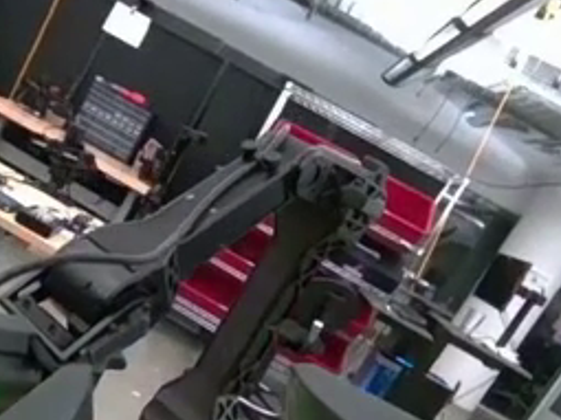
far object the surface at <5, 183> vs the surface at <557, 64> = surface at <557, 64>
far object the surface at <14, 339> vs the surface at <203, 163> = surface at <203, 163>
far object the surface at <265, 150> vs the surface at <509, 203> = surface at <509, 203>
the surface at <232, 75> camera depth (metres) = 4.5
